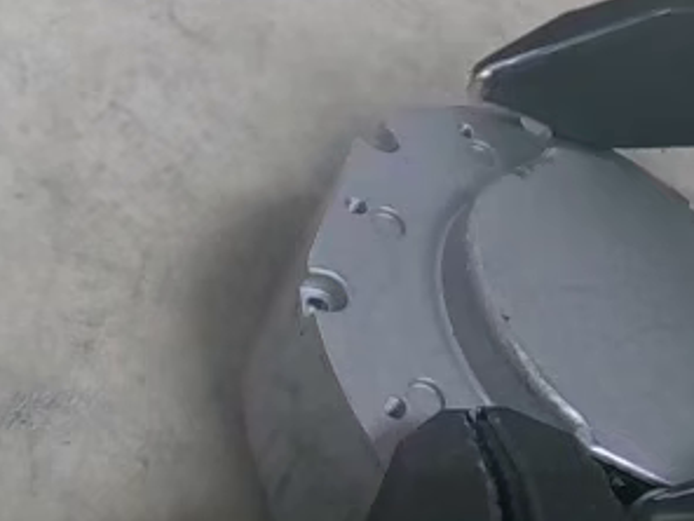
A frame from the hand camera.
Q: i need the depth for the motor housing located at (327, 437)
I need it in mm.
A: 106 millimetres
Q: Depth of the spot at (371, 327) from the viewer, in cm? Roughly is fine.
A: 11 centimetres
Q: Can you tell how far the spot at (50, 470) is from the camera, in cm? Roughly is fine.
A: 11 centimetres
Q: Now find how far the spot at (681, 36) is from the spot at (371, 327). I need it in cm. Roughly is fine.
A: 7 centimetres
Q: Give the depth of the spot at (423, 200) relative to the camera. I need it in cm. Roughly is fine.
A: 13 centimetres
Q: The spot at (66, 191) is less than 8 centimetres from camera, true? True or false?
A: false
